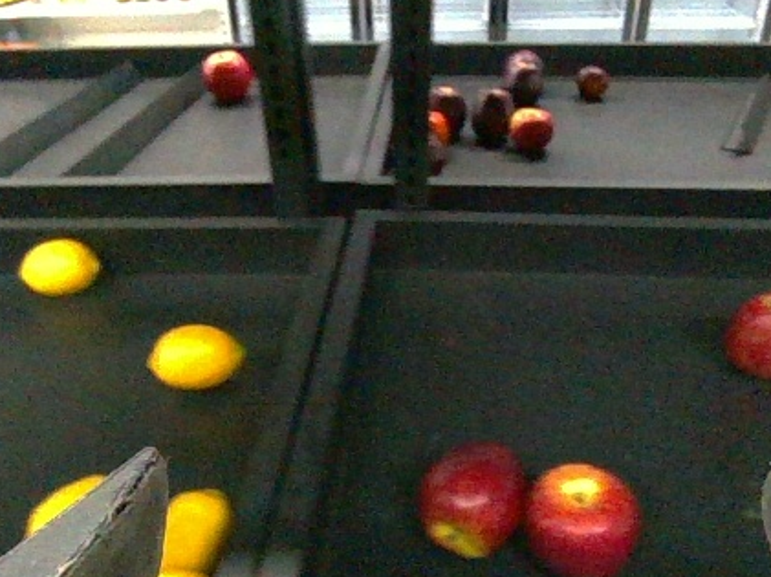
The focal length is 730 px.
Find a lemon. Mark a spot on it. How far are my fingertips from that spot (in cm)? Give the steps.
Where the fingertips would meet: pixel (462, 482), depth: about 10.0 cm
Lemon: pixel (195, 356), depth: about 72.8 cm
Forward = object depth - fingertip depth = 72.8 - 10.0 = 62.8 cm
Right of the fingertips: about -21.8 cm
Down from the fingertips: about 1.5 cm
Distance = sqrt(forward^2 + right^2 + down^2) = sqrt(62.8^2 + (-21.8)^2 + 1.5^2) = 66.5 cm
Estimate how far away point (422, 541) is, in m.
0.587
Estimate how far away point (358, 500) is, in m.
0.622
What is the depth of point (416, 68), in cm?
80.3
